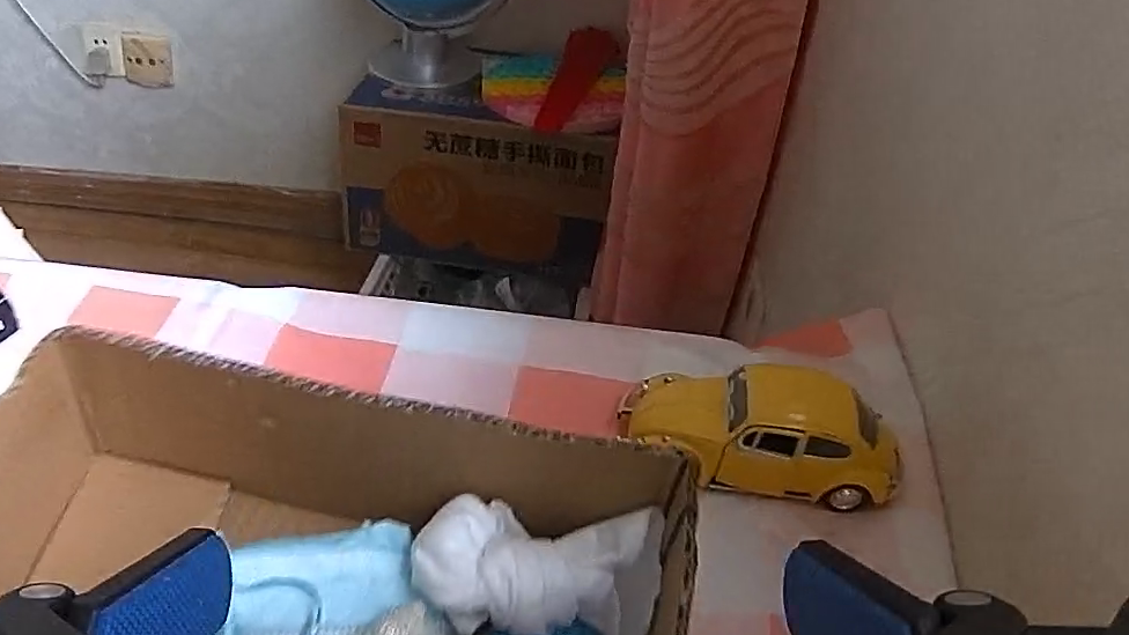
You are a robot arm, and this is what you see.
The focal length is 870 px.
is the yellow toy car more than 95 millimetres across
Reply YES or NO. NO
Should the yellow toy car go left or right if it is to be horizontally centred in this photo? Left
